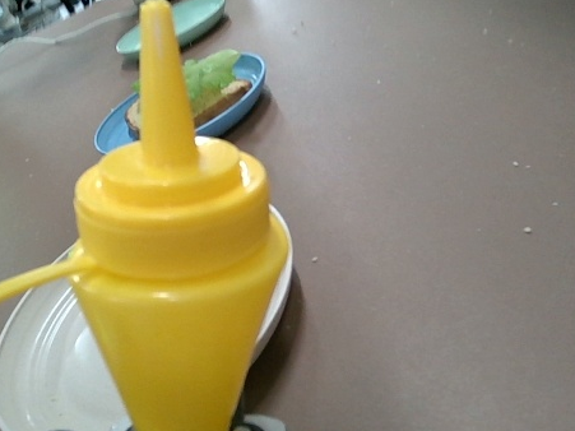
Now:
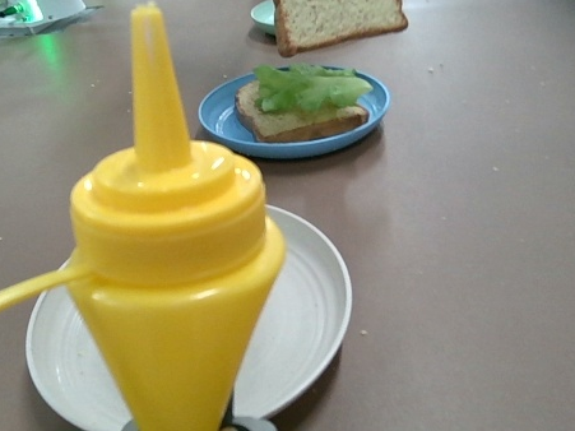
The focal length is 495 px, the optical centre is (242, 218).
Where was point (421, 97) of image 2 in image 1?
[294, 54]
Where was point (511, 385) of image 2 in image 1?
[460, 242]
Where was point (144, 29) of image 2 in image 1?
moved
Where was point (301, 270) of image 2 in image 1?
hidden
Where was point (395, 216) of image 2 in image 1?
[307, 154]
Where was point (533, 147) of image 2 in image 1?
[404, 52]
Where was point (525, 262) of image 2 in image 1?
[432, 141]
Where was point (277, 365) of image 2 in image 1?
hidden
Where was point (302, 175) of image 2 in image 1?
hidden
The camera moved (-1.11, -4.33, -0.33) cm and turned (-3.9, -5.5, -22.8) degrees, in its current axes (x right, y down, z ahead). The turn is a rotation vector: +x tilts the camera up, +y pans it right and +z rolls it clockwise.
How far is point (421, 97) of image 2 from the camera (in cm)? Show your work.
Match in image 1: (294, 54)
Lens distortion: small
With the camera's turn undone = (294, 54) rotated by (3.9, 5.5, 22.8) degrees = (413, 57)
Disparity in y = 57 - 97 = -40 px
Pixels from centre = 57 - 218 = -161 px
Depth = (focal length * move down - pixels from centre * move ahead) / disparity = (495 * (-4.33) - (-161) * (-0.33)) / (-40) = (-2143.35 - 53.13) / (-40) = -2196.48 / (-40) = 54.9 cm
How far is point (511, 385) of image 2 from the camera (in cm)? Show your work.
Match in image 1: (460, 242)
Lens distortion: small
With the camera's turn undone = (460, 242) rotated by (3.9, 5.5, 22.8) degrees = (495, 305)
Disparity in y = 305 - 385 = -80 px
Pixels from centre = 305 - 218 = 87 px
Depth = (focal length * move down - pixels from centre * move ahead) / disparity = (495 * (-4.33) - 87 * (-0.33)) / (-80) = (-2143.35 - (-28.71)) / (-80) = -2114.64 / (-80) = 26.4 cm
